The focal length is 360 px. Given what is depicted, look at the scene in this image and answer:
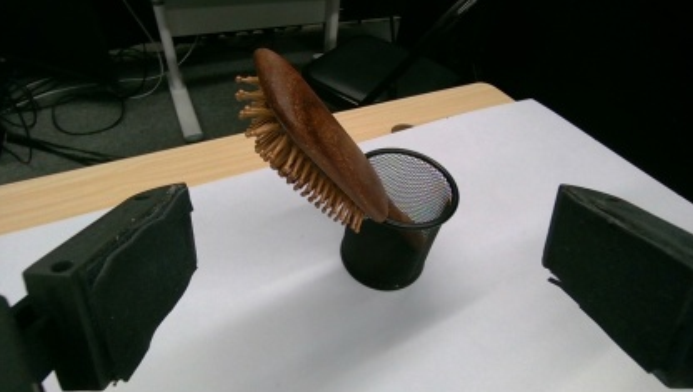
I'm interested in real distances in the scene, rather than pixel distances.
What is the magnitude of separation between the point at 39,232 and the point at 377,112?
0.443 meters

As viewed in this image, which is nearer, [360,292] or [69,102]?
[360,292]

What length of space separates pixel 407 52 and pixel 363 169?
105.7cm

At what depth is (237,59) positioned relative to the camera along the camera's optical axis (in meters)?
1.917

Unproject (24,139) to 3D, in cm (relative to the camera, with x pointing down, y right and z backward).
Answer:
(-20.6, -117.0, -130.2)

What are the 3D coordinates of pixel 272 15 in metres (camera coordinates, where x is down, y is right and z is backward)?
(-0.805, -0.331, -1.612)

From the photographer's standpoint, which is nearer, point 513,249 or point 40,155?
point 513,249

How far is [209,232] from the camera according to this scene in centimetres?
35.6

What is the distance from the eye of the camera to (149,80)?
1673 mm

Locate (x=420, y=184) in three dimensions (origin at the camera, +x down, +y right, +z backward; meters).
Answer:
(-0.011, 0.067, -0.326)

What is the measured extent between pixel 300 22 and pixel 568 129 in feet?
4.753

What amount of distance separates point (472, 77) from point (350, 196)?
144.2 cm

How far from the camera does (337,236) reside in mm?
371

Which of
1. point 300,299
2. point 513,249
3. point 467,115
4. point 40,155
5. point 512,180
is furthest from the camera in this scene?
point 40,155

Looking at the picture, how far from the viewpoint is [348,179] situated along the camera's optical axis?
20.3cm

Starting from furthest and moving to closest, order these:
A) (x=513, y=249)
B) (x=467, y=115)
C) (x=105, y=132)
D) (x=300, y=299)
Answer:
(x=105, y=132), (x=467, y=115), (x=513, y=249), (x=300, y=299)

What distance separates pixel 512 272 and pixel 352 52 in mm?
936

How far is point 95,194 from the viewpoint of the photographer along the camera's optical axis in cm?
39.9

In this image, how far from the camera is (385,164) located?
0.322 meters

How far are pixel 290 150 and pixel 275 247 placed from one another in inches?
7.42

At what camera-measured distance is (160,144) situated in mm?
1402

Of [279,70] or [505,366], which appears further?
[505,366]

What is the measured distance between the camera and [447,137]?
506 millimetres
